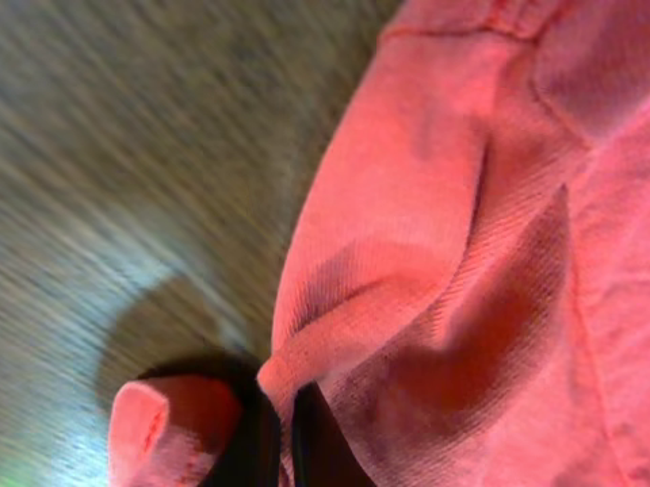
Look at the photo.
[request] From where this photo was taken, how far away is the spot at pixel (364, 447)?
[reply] Maybe 9.5 cm.
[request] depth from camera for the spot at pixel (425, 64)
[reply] About 6.2 cm.
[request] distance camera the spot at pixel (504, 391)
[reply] It's about 9.1 cm away.
